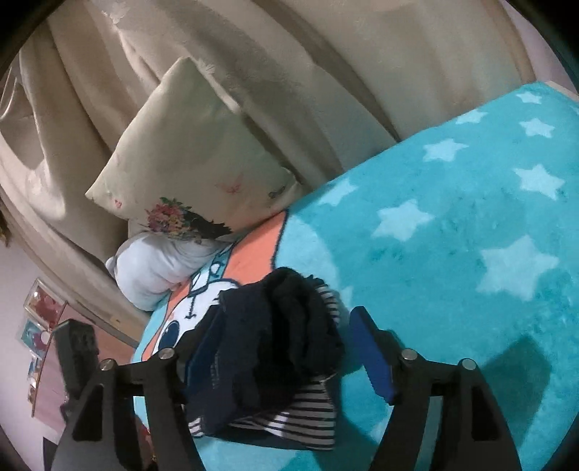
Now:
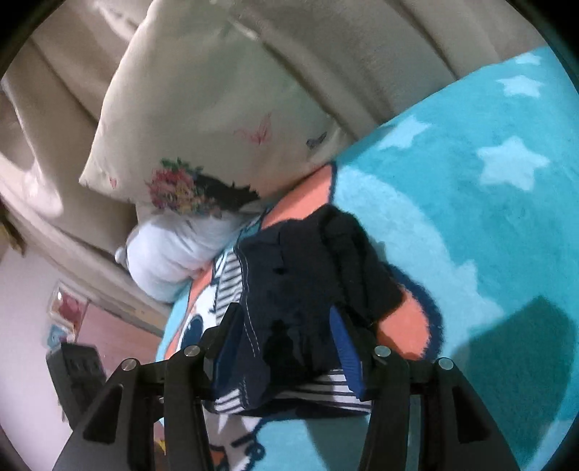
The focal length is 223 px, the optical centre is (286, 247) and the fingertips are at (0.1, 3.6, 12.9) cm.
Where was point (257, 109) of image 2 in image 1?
[234, 168]
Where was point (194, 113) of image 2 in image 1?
[189, 167]
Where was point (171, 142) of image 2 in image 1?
[170, 185]
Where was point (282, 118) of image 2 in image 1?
[252, 176]
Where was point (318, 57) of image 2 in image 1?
[285, 128]
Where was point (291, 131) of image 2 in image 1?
[258, 186]
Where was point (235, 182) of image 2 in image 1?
[214, 220]
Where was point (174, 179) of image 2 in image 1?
[169, 212]
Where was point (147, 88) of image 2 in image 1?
[157, 144]
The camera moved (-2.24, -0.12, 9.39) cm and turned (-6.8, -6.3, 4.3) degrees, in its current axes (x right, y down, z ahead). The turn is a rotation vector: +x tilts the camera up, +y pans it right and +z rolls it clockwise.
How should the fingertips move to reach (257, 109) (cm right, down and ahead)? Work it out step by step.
In image 1: (234, 168)
Lens distortion: too large to triangulate
Depth by eye ~ 18.7 cm
Right of the camera ~ -2.9 cm
Down from the camera ~ -13.6 cm
From the fingertips = (right, down, depth) - fingertips = (-2.9, -13.6, 18.7) - (0.1, 3.6, 12.9) = (-3.0, -17.2, 5.8) cm
Between the fingers? no
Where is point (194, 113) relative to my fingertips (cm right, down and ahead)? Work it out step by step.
In image 1: (189, 167)
Lens distortion: too large to triangulate
Depth by eye ~ 17.3 cm
Right of the camera ~ -8.9 cm
Down from the camera ~ -13.0 cm
From the fingertips = (right, down, depth) - fingertips = (-8.9, -13.0, 17.3) - (0.1, 3.6, 12.9) = (-9.0, -16.6, 4.4) cm
Between the fingers? no
